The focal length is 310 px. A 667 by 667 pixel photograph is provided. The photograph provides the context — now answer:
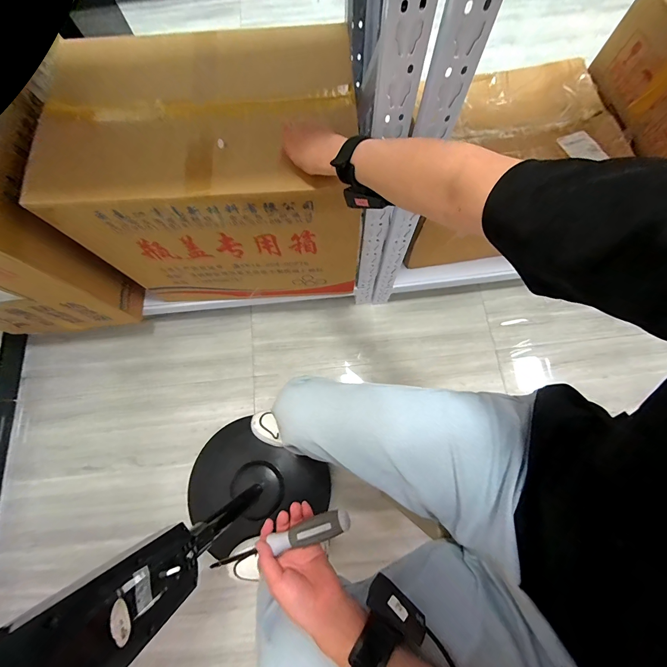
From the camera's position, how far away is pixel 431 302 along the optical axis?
1.096 m

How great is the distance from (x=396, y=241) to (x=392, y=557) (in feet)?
2.707

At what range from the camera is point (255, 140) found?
0.542m

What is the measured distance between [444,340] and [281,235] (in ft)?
2.217

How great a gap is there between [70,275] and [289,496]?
78.4 cm

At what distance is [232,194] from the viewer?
1.729 ft

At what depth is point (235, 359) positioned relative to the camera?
1067 millimetres

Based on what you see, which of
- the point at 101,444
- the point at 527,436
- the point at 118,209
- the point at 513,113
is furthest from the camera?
the point at 101,444

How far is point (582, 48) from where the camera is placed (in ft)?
4.781

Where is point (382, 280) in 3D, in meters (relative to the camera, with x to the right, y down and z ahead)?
(0.144, -0.157, 0.924)

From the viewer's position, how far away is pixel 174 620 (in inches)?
34.63

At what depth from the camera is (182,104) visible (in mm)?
585

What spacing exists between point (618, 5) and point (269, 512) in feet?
8.789

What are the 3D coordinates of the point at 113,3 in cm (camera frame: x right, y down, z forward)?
(-74.3, -111.3, 105.6)

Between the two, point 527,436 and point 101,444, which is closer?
point 527,436

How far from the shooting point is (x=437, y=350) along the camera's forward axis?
1057 mm

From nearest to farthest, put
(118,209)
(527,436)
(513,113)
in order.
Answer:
(527,436)
(118,209)
(513,113)

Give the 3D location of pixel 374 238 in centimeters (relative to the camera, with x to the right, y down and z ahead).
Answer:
(9.3, -21.7, 71.5)

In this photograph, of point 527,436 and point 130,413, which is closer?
point 527,436

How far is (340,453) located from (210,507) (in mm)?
681

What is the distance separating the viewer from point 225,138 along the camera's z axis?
1.832ft

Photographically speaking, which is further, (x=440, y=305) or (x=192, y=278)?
(x=440, y=305)

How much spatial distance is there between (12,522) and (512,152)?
1704 millimetres
